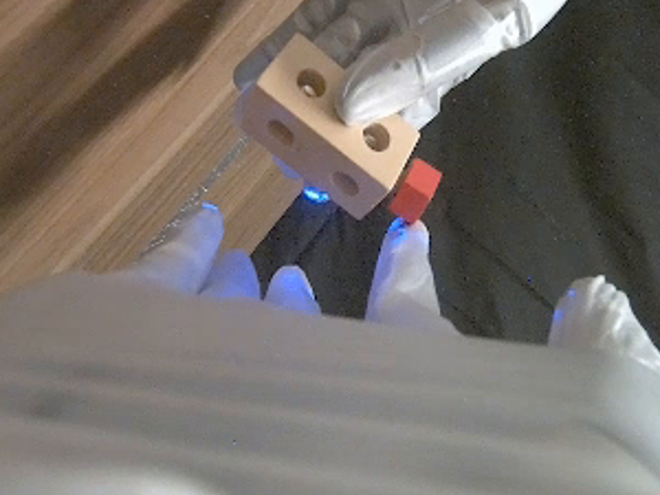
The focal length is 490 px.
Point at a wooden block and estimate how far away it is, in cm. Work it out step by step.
Position in the image: (346, 159)
Endpoints: (263, 74), (395, 184)
Size in pixels = sqrt((395 - 263)^2 + (184 - 74)^2) = 172 px
Physical size ≈ 6.5 cm
Depth = focal length * physical size / size in pixels = 490 * 6.5 / 172 = 18.5 cm
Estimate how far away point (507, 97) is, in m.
0.785
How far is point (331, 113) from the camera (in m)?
0.194
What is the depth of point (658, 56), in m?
0.839
